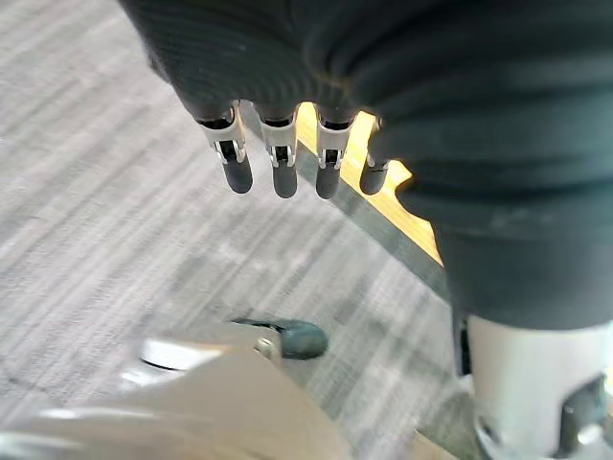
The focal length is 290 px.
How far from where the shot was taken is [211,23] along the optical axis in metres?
0.061

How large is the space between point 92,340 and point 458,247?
1.821ft

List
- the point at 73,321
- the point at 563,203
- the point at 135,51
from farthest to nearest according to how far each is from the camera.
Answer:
the point at 135,51
the point at 73,321
the point at 563,203

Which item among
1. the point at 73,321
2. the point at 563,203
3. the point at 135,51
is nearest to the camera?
the point at 563,203

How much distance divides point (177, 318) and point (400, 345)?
0.396 meters

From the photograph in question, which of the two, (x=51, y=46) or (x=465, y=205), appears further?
(x=51, y=46)

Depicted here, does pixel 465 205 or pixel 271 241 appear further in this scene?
pixel 271 241

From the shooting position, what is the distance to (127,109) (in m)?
0.526

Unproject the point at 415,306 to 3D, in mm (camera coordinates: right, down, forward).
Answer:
(200, 134, 566)

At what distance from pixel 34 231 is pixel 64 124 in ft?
0.626

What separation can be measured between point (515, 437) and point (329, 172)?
0.142 metres

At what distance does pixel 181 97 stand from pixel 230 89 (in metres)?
0.024

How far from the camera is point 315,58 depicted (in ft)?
0.202

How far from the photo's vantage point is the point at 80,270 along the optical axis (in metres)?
0.458

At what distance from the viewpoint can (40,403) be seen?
410mm

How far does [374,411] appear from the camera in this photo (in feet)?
1.636

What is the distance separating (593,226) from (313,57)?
0.058 meters

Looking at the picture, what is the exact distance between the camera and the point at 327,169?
6.61 inches

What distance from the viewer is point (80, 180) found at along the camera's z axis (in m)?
0.486

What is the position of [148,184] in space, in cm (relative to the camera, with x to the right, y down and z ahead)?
(-28.9, -9.4, 50.7)

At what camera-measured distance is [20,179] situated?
1.527 ft

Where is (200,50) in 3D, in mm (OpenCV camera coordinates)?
(-27, -45, 69)

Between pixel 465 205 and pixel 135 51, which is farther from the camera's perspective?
pixel 135 51
